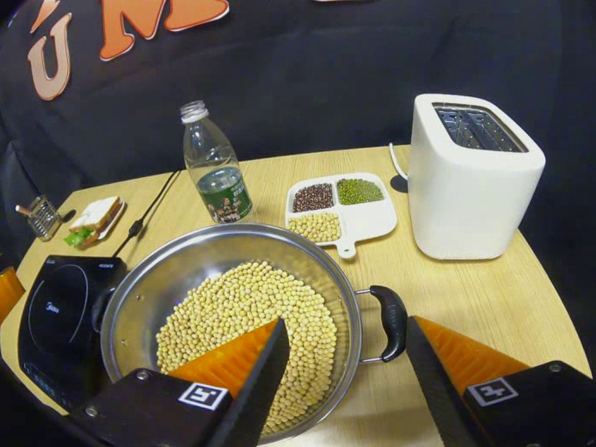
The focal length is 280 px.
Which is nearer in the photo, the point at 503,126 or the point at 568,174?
the point at 503,126

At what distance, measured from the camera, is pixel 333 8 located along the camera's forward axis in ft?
1.07

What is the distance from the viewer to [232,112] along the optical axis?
20.26 inches

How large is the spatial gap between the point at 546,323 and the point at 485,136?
0.24 metres

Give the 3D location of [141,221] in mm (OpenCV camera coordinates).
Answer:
(-272, 1, 418)

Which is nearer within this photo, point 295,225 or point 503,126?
point 503,126

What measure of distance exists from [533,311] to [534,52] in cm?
56.3

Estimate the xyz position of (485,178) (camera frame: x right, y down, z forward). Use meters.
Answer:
(0.162, -0.043, 0.196)

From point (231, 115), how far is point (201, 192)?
314mm

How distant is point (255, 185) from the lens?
1.571ft

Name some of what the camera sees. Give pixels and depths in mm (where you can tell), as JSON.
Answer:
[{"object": "white toaster", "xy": [475, 181], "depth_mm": 202}, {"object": "black induction cooktop", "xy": [58, 310]}, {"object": "steel pot", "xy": [152, 293], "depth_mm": 275}, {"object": "sandwich", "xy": [92, 220]}, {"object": "water bottle", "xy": [211, 168]}, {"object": "wire holder", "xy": [40, 216]}]

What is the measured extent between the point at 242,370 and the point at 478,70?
24.32 inches

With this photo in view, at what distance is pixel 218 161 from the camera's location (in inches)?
10.77

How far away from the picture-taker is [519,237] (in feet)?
0.90

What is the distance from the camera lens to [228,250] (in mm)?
302

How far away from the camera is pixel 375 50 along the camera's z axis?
0.39m

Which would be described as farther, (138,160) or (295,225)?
(138,160)

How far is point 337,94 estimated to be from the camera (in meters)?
0.48
